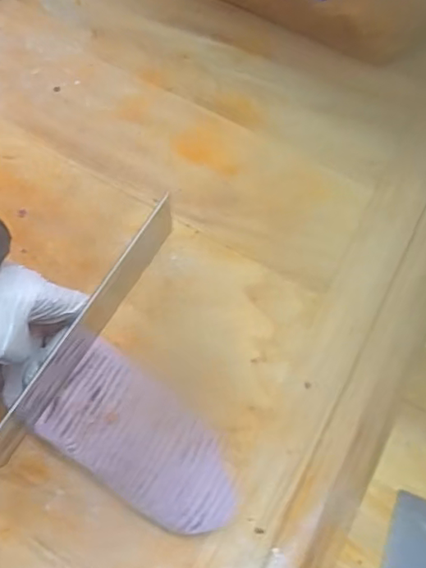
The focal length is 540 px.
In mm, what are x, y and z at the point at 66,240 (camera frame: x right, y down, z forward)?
(-122, -37, 440)

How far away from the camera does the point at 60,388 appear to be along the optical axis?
0.39 m

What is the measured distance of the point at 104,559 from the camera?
1.319 feet

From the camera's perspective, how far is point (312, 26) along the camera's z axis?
466mm

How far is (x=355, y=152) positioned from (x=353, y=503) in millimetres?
270

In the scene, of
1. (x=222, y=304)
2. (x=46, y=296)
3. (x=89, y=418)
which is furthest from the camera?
(x=222, y=304)

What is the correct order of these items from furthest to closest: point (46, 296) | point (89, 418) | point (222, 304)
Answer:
point (222, 304), point (89, 418), point (46, 296)

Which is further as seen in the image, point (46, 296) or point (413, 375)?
point (413, 375)

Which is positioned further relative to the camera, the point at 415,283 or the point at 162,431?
the point at 415,283

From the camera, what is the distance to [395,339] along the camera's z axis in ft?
1.49

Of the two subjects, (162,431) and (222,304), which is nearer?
(162,431)

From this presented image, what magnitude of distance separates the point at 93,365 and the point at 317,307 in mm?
179

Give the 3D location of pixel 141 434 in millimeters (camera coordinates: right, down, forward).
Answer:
(-52, 103, 397)

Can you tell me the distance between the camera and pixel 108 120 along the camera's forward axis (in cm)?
46.3

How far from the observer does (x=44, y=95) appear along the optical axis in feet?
1.51

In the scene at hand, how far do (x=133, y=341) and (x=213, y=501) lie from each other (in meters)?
0.12

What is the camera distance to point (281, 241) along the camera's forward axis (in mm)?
457

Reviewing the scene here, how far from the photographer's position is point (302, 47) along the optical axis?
0.47m

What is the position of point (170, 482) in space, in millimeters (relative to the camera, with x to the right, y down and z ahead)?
(-32, 133, 396)

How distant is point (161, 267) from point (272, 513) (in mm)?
191

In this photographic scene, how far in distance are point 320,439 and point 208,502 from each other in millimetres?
94

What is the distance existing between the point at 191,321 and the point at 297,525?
157 mm

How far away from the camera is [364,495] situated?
431 millimetres
